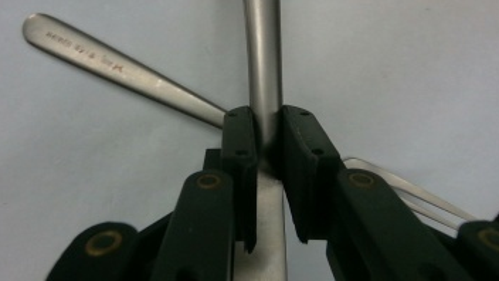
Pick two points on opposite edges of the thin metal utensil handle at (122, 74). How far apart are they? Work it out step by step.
True span: about 1.0 cm
Endpoints: (119, 83), (130, 59)
Span in the image = sqrt((130 - 119)^2 + (83 - 59)^2) = 26 px
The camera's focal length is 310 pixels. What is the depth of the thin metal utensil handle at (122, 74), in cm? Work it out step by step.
Distance = focal length * true span / span in the image = 310 * 1.0 / 26 = 11.9 cm
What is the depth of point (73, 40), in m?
0.115
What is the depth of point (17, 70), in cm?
11.3
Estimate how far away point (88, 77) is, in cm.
11.7
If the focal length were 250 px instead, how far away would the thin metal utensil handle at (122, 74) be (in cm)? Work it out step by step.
Distance = focal length * true span / span in the image = 250 * 1.0 / 26 = 9.6 cm
